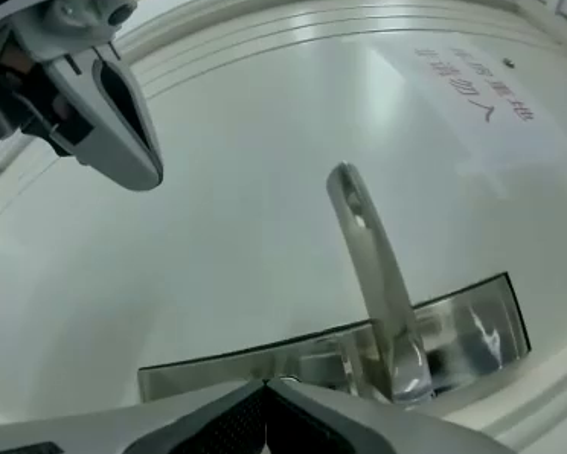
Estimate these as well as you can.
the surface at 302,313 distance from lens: 17 centimeters
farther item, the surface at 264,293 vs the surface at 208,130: The surface at 208,130
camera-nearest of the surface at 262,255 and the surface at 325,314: The surface at 325,314
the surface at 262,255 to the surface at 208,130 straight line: 19 centimeters
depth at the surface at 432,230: 18 centimeters
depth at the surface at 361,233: 12 centimeters
